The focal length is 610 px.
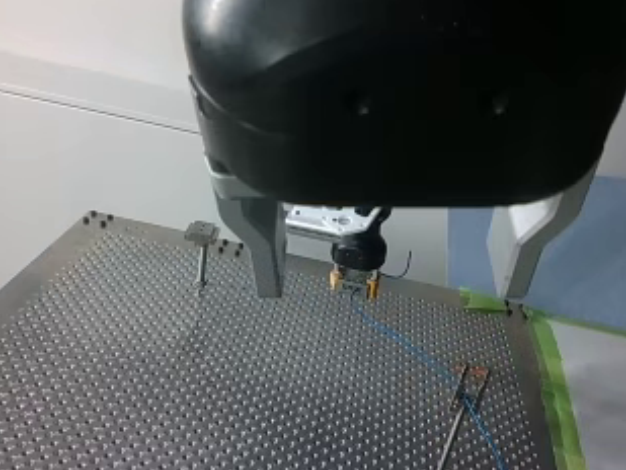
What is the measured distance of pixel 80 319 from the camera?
0.87 metres

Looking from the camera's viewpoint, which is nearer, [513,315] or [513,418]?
[513,418]

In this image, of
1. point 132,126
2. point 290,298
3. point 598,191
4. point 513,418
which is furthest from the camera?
point 132,126

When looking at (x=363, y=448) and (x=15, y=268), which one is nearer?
(x=363, y=448)

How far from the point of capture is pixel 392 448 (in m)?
0.75

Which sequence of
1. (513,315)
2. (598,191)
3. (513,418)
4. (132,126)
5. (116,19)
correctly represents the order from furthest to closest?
(116,19)
(132,126)
(598,191)
(513,315)
(513,418)

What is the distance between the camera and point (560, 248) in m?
1.25

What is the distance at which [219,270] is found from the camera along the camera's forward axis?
1046mm

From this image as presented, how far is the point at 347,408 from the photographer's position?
79.9cm

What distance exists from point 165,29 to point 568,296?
46.92 inches

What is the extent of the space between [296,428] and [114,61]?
1.29m

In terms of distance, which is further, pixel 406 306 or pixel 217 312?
pixel 406 306

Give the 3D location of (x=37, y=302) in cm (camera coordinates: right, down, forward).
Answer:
(-38.6, 9.6, 88.8)

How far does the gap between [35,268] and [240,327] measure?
0.33 m

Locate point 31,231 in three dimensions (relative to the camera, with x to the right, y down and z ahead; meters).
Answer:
(-0.767, -0.007, 1.732)

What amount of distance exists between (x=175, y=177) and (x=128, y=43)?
0.40 m

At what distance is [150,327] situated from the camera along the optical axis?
0.88 m

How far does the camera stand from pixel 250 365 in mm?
841

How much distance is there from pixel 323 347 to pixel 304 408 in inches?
5.24

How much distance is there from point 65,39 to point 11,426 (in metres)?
1.29

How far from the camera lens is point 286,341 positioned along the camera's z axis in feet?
2.96

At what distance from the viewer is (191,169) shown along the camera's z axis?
1.56 metres

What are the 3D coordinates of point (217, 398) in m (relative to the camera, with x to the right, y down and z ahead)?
(-0.120, 0.206, 0.779)
